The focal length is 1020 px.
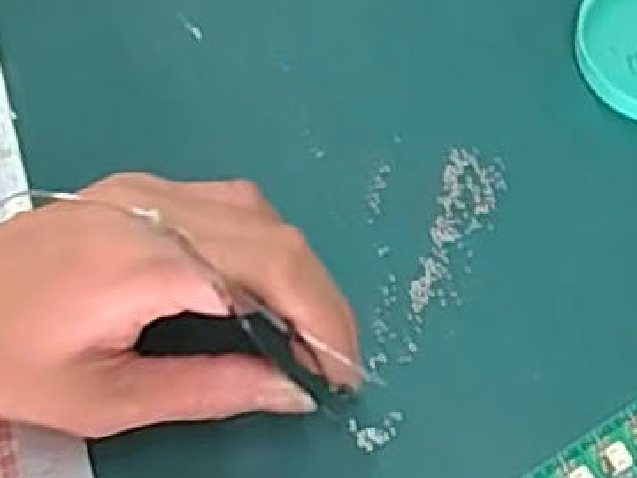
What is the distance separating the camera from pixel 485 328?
350 millimetres

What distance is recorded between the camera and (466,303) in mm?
354

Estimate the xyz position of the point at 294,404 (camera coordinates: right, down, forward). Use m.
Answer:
(-0.006, 0.047, 0.303)

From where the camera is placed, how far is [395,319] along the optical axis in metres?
0.351

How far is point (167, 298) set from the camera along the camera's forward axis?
0.930ft

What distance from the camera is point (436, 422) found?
0.338 m

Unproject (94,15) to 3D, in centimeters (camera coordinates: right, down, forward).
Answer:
(-8.7, -8.7, 40.1)

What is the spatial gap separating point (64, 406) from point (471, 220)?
15.1 centimetres

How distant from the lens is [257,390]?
301 millimetres

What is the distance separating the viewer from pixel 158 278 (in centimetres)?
28.0

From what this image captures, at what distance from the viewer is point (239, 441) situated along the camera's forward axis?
336 mm

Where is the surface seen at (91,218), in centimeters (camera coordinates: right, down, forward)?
(-6.3, -0.6, 29.2)

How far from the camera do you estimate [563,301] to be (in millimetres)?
354
